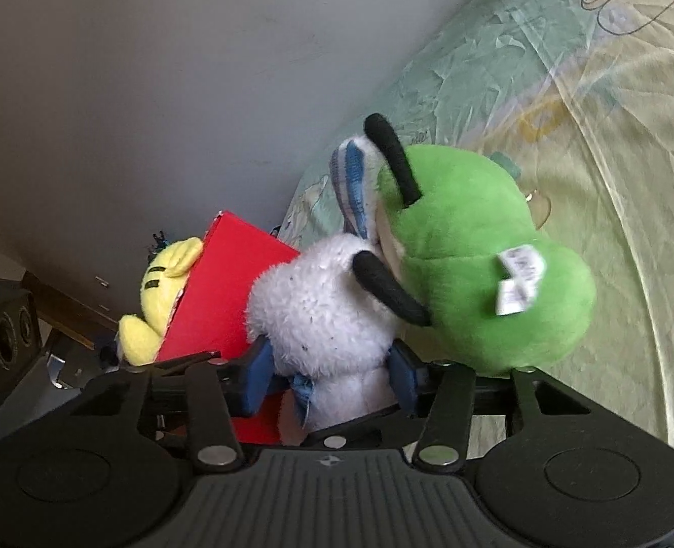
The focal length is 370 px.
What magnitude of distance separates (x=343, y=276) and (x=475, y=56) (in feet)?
1.039

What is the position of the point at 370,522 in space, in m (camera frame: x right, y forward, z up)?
(0.005, 0.043, -0.034)

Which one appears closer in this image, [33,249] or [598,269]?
[598,269]

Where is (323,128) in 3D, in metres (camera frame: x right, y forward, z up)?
(-0.024, 0.657, 0.265)

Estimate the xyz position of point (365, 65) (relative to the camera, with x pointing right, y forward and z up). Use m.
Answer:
(0.045, 0.528, 0.325)

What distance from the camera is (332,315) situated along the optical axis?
0.131m

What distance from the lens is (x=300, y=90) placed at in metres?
0.595

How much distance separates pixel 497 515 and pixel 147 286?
9.93 inches

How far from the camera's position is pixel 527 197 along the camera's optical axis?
0.188 m

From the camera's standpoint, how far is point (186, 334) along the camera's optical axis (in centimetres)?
22.7

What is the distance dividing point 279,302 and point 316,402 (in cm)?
4.2

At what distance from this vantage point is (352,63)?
0.529 meters

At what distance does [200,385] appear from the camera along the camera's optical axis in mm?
83

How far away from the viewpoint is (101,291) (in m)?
1.857

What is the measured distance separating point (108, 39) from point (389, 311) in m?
0.775

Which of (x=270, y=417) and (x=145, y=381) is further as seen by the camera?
(x=270, y=417)

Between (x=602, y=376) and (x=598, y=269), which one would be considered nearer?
(x=602, y=376)

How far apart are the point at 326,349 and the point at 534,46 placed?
28.1 cm

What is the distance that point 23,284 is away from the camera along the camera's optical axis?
83.73 inches

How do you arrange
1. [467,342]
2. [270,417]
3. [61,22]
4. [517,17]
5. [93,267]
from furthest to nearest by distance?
[93,267] → [61,22] → [517,17] → [270,417] → [467,342]

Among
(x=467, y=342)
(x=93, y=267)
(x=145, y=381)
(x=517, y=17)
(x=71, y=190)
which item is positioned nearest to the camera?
(x=145, y=381)

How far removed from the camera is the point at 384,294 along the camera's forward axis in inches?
4.89

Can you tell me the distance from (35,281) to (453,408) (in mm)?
3087
